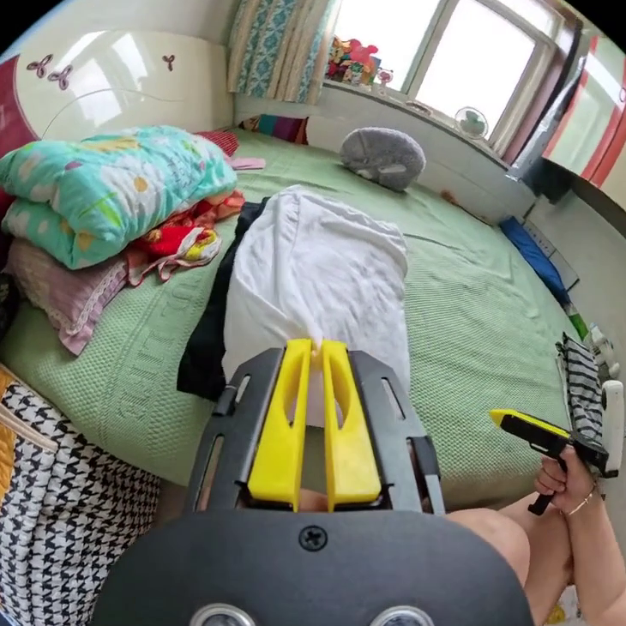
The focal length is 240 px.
**Question:** Does point 135,174 appear deeper in the image than point 477,430?
**Answer:** No.

**Question:** Could you estimate how far point 209,559 is from the camera?
**Answer:** 3.3 centimetres.

**Question:** Which is at a greater distance from the camera, point 182,346 or point 442,387?
**Answer:** Point 442,387.

